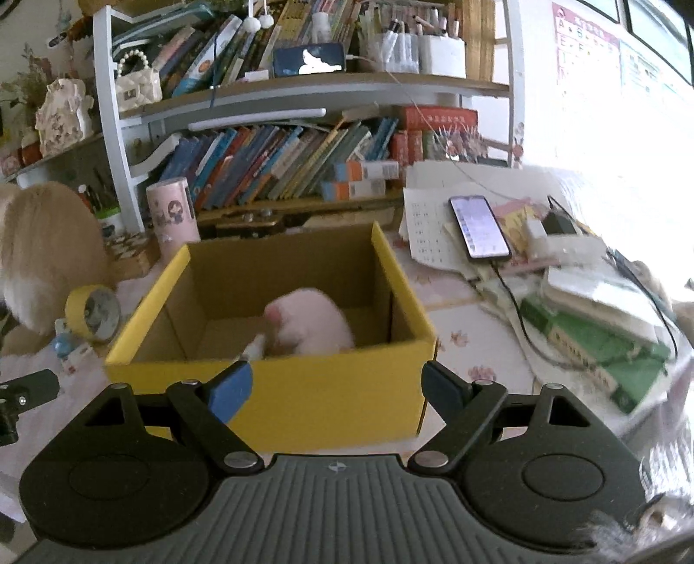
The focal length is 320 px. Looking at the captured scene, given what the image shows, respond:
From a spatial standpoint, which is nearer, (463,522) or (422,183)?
(463,522)

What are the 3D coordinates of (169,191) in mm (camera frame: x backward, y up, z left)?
(-515, 174, 296)

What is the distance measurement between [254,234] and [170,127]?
0.524 m

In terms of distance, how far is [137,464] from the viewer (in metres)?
0.048

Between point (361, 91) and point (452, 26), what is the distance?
0.303m

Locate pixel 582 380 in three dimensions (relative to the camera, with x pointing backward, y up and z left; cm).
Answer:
(-27.3, -10.2, -27.7)

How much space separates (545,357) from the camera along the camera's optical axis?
1.018ft

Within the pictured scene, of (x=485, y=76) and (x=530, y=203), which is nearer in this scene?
(x=530, y=203)

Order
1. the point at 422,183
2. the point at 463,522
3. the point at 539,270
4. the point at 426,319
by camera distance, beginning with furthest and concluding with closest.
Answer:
the point at 422,183 → the point at 539,270 → the point at 426,319 → the point at 463,522

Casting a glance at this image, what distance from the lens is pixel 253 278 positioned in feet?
1.324

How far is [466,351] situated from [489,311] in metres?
0.091

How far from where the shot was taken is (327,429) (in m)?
0.242

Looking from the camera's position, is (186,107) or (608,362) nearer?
(608,362)

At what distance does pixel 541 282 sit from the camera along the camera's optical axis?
41.6cm

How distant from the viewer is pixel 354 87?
2.179 feet

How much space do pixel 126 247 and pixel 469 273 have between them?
67.1 centimetres

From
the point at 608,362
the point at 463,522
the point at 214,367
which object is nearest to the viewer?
the point at 463,522

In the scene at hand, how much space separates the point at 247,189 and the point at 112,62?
0.480 meters

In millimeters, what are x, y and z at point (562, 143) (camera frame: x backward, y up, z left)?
(-970, 584, -919)

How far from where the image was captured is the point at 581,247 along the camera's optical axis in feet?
1.404

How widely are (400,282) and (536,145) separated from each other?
1135 mm

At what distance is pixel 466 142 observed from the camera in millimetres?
715

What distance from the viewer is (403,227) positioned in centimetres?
57.4
